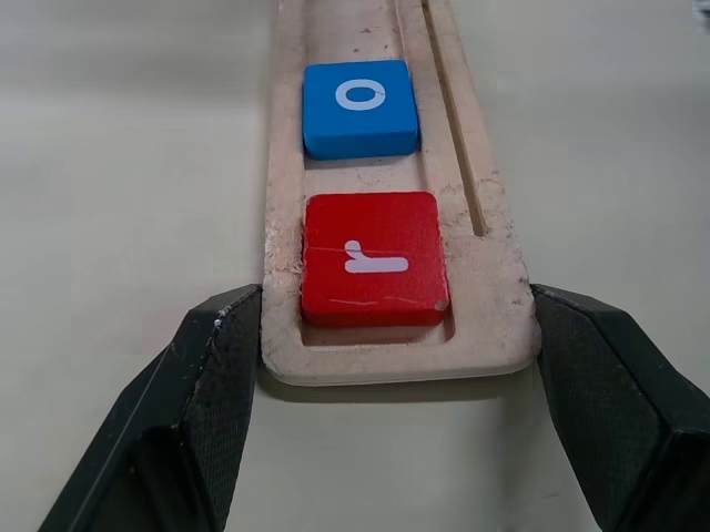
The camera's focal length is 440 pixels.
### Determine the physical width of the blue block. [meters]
0.031 metres.

